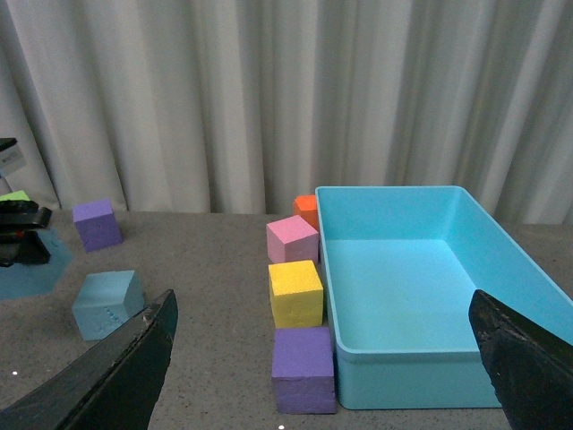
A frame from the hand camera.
Question: Must the jaws be moved left so they line up with the resting block at <107, 305>? Return a boolean.
Answer: True

Question: After going 400 mm forward, am I still short of the held block at <34, 280>? Return a boolean.
Answer: False

Question: How far must you still advance to be level with the resting block at <107, 305>?
Answer: The axial distance from the jaws to the resting block at <107, 305> is 228 mm.

Question: Where does the resting block at <107, 305> lie vertically with respect to the gripper's line of approach, according to the wrist camera?
Answer: Viewed through the wrist-mounted camera, the resting block at <107, 305> is displaced vertically from the gripper's boresight by 220 mm down.

Question: How far should you strafe to line up with the held block at <34, 280>?
Answer: The lateral offset of the held block at <34, 280> from the gripper fingertips is 267 mm to the left.

